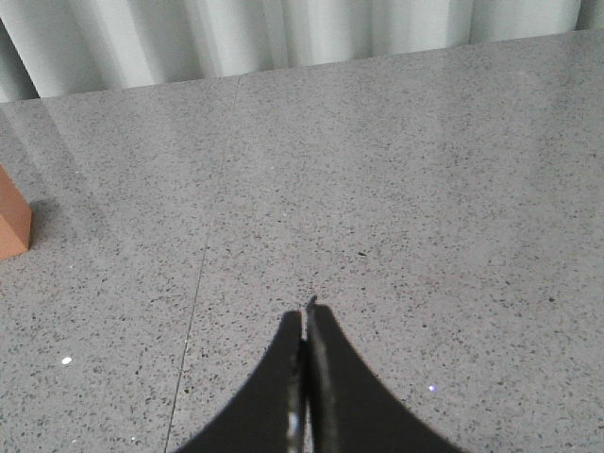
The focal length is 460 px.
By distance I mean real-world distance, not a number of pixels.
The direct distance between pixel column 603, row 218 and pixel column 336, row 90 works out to 0.318 m.
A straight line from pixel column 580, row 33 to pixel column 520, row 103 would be 0.207 m long.
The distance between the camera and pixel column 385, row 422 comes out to 0.067 m.
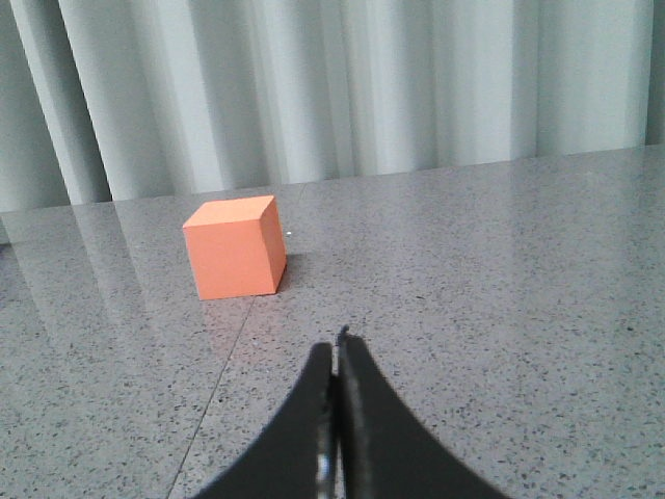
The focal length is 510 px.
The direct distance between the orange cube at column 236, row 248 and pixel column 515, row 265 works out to 0.211 m.
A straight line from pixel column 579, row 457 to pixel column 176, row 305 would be 0.291 m long.
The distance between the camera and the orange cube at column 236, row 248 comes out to 0.383 m.
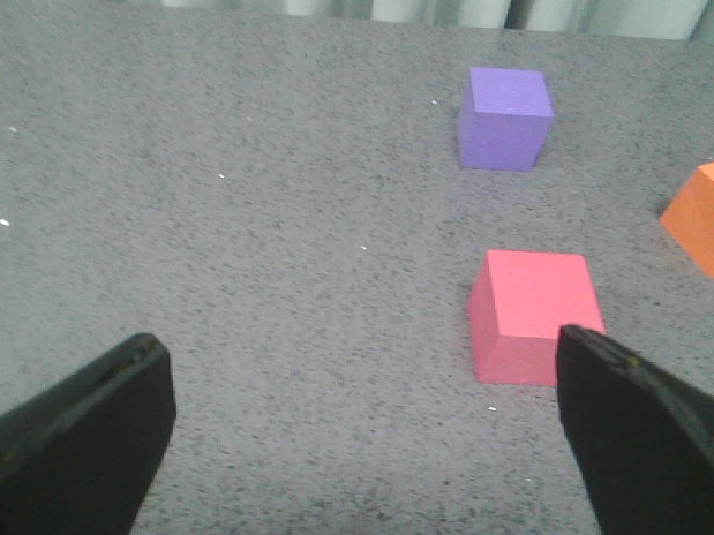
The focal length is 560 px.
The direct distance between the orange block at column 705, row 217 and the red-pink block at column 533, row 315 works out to 0.185 m.
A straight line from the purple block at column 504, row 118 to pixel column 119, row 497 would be 0.407 m long.
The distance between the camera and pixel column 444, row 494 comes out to 0.321 m.
